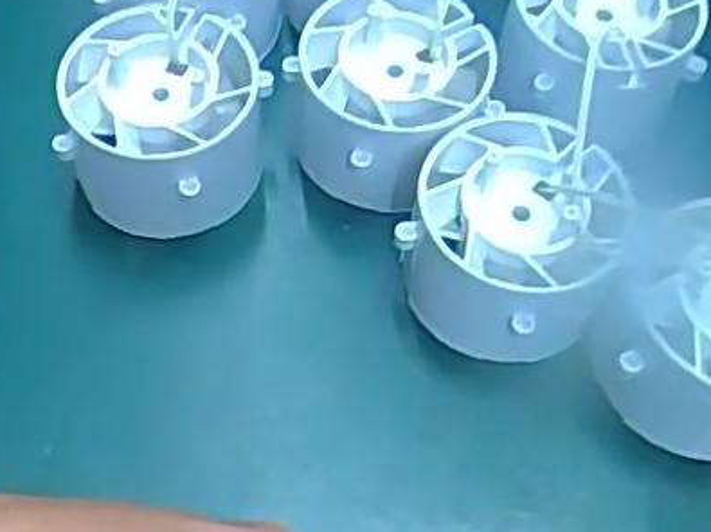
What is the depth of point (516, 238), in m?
0.24
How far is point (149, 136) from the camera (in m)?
0.26
